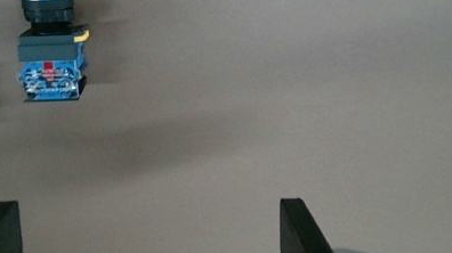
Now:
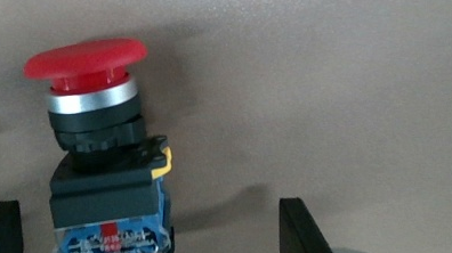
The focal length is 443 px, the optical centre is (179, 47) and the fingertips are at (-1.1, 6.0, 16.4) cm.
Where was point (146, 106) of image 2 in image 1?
[78, 5]
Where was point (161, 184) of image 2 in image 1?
[81, 48]
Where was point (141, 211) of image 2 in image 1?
[66, 58]
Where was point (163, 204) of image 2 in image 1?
[82, 61]
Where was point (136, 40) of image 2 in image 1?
out of view
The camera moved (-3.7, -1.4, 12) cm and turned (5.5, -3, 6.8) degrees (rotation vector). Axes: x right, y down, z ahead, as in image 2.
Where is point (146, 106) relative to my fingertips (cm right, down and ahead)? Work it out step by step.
Match in image 1: (78, 5)
Lens distortion: small
Without the rotation = (78, 5) rotated by (-5.5, 3, -6.8) degrees = (101, 58)
Shift in y = 58 - 106 = -48 px
Pixels from centre = 58 - 47 = 11 px
Depth = (focal length * move down - pixels from centre * move ahead) / shift = (443 * (-1.4) - 11 * 12) / (-48) = (-620.2 - 132) / (-48) = -752.2 / (-48) = 15.7 cm
Right of the camera = (x - centre x) * depth / focal length = (146 - 179) * 15.7 / 443 = -1.2 cm
Down from the camera = (y - centre y) * depth / focal length = (106 - 47) * 15.7 / 443 = 2.1 cm
Offset = (right, down, depth) - fingertips = (-1.2, 2.1, 15.7) - (-1.1, 6.0, 16.4) = (-0.1, -3.9, -0.7) cm
Would closing now pinch that exact spot? no
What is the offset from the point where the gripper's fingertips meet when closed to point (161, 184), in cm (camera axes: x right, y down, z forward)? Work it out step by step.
Match in image 1: (81, 48)
Lens distortion: small
Without the rotation = (81, 48) rotated by (-5.5, 3, -6.8) degrees = (108, 101)
Shift in y = 101 - 184 = -83 px
Pixels from centre = 101 - 47 = 54 px
Depth = (focal length * move down - pixels from centre * move ahead) / shift = (443 * (-1.4) - 54 * 12) / (-83) = (-620.2 - 648) / (-83) = -1268.2 / (-83) = 15.3 cm
Right of the camera = (x - centre x) * depth / focal length = (161 - 179) * 15.3 / 443 = -0.6 cm
Down from the camera = (y - centre y) * depth / focal length = (184 - 47) * 15.3 / 443 = 4.7 cm
Offset = (right, down, depth) - fingertips = (-0.6, 4.7, 15.3) - (-1.1, 6.0, 16.4) = (0.5, -1.3, -1.1) cm
Would closing now pinch that exact spot? maybe
